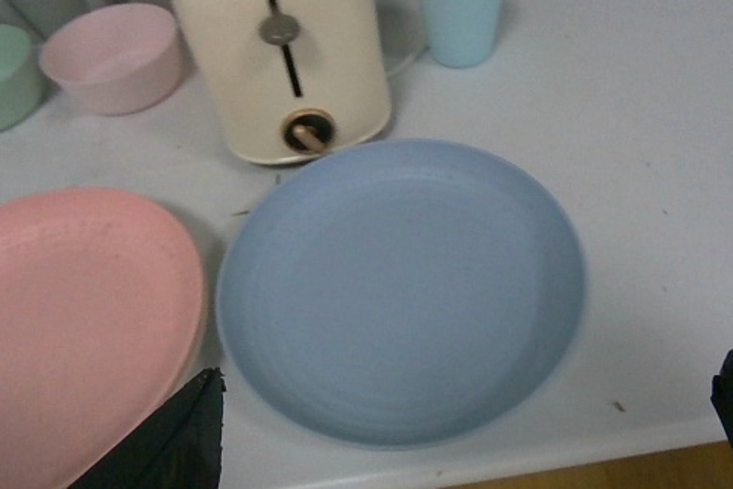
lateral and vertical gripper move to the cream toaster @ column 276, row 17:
3.2 in to the left; 0.1 in up
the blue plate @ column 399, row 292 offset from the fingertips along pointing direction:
9.5 in
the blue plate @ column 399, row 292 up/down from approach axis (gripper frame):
6.1 in down
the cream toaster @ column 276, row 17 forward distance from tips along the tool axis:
11.8 in
